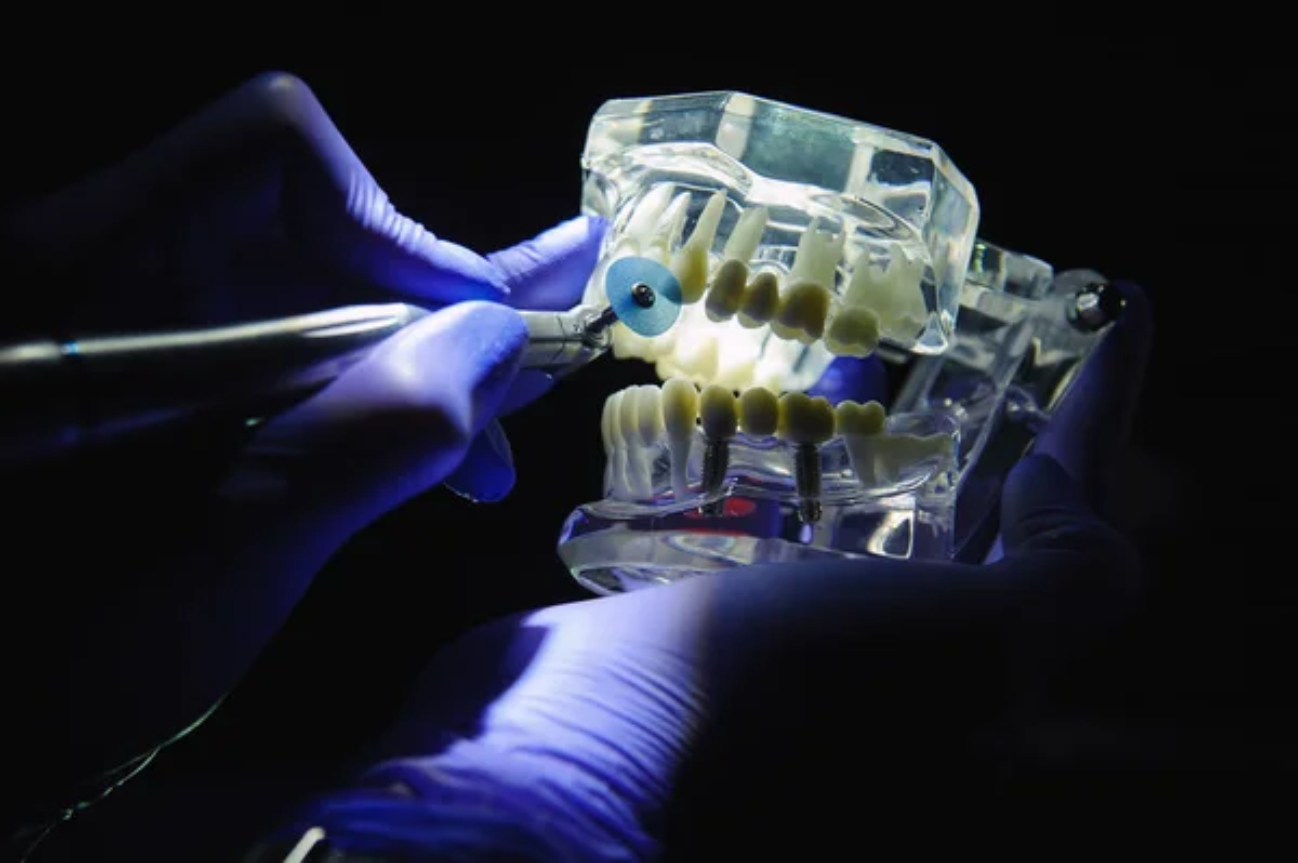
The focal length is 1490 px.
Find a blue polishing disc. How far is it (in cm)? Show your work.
Position in the image: (643, 295)
Edges: (613, 262), (669, 327)
Apparent size = sqrt((669 - 613)**2 + (327 - 262)**2) = 86 px
Real size ~ 1.4 cm
Distance = focal length * real size / apparent size = 1490 * 1.4 / 86 = 24.3 cm
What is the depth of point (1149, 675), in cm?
31.9
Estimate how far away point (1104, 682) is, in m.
0.319
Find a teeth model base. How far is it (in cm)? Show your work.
Position in the image: (751, 485)
Edges: (570, 520), (950, 463)
Apparent size = sqrt((950 - 570)**2 + (520 - 463)**2) = 384 px
Real size ~ 6.8 cm
Distance = focal length * real size / apparent size = 1490 * 6.8 / 384 = 26.4 cm
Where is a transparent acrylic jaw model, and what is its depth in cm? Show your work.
Position in the image: (779, 323)
Edges: (710, 94), (892, 556)
Apparent size = sqrt((892 - 710)**2 + (556 - 94)**2) = 497 px
Real size ~ 8.8 cm
Distance = focal length * real size / apparent size = 1490 * 8.8 / 497 = 26.4 cm
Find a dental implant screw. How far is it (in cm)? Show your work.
Position in the image: (808, 481)
Edges: (805, 444), (810, 522)
Apparent size = sqrt((810 - 805)**2 + (522 - 444)**2) = 78 px
Real size ~ 1.4 cm
Distance = focal length * real size / apparent size = 1490 * 1.4 / 78 = 26.7 cm
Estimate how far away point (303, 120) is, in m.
0.235
